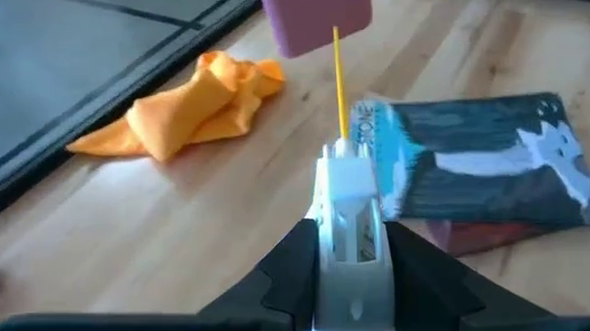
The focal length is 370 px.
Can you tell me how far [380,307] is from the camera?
3.27 inches

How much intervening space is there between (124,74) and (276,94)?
197.8cm

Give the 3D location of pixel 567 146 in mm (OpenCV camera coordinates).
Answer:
(264, -18, 344)

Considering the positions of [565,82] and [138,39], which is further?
[138,39]

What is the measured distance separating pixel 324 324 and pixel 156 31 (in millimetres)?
2743

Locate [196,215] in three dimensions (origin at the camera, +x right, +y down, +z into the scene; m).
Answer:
(-0.099, 0.050, 0.376)

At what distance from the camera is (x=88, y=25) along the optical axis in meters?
2.69

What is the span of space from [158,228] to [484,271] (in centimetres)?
30.1

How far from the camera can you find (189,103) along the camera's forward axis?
392 mm

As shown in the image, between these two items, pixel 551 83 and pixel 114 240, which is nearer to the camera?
pixel 114 240

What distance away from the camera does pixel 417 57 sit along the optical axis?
1.672 ft

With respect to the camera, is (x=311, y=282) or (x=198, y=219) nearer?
(x=311, y=282)

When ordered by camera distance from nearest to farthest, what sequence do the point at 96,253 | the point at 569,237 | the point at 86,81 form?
the point at 569,237, the point at 96,253, the point at 86,81

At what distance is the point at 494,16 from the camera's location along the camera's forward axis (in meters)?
0.56

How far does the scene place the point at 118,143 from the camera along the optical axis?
0.46 m

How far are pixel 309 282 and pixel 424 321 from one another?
0.02 m

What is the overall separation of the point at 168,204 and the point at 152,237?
40mm

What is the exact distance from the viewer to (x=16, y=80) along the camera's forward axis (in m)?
2.29

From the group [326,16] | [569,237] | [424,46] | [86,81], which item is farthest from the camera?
[86,81]

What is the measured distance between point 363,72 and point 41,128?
77.43 inches

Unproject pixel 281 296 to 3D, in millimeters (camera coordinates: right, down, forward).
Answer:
(-2, 22, 62)

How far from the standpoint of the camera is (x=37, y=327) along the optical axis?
0.04m

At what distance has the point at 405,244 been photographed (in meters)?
0.09
